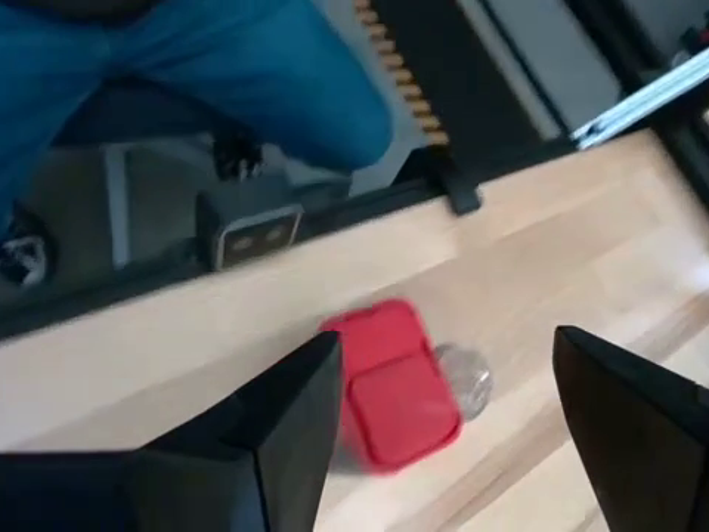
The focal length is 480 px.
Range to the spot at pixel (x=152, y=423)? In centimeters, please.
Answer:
23.2
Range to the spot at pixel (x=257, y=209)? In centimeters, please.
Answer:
23.5
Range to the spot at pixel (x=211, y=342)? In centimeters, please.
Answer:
25.4
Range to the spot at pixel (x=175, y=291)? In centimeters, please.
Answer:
25.8
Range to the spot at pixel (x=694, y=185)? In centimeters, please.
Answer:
44.5
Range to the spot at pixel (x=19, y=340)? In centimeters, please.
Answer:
22.9
